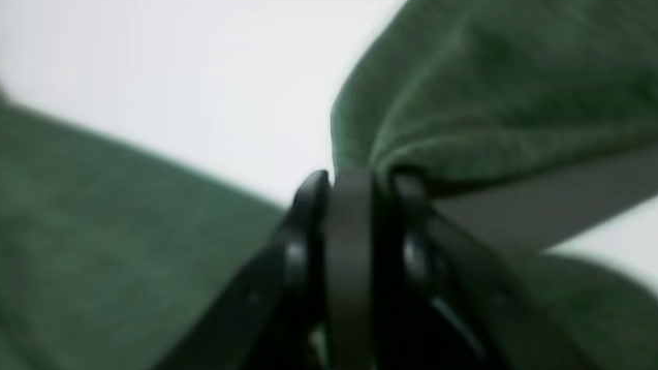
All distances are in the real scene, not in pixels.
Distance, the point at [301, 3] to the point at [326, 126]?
53 mm

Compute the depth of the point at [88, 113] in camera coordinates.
284 mm

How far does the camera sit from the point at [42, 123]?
294 mm

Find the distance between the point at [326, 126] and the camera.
211 mm

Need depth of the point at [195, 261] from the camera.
223 mm

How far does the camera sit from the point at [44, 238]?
272 mm

